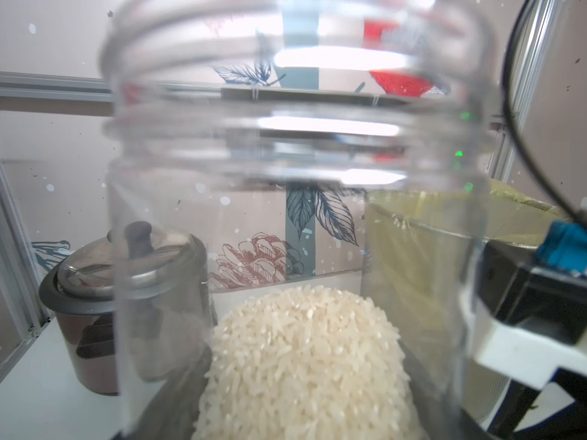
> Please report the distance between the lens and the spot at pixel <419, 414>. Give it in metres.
0.071 metres
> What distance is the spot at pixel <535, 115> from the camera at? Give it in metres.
0.651 metres
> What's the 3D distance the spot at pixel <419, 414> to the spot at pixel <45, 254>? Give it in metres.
0.712 metres
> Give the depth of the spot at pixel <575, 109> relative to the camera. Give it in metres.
0.568 metres
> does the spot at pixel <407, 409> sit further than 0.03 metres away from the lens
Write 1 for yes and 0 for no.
1
